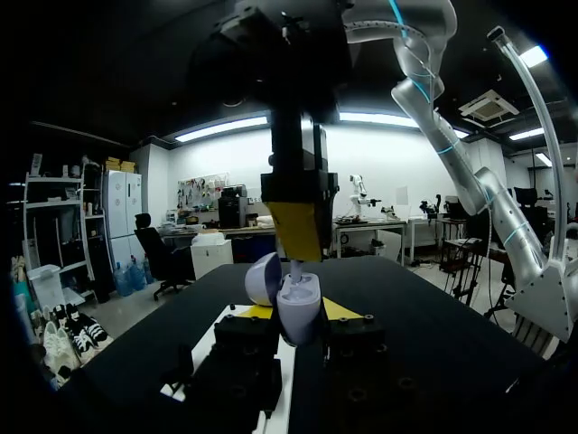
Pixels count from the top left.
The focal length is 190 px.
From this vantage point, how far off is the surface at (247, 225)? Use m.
The depth is 2.841 m.

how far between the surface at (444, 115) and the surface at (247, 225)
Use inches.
Straight line: 174.0 in.

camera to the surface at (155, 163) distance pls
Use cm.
277.4 cm.

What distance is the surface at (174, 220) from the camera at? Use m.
Estimated at 3.074 m.

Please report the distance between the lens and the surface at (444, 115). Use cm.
About 258.1 cm from the camera.

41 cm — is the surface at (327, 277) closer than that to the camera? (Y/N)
N

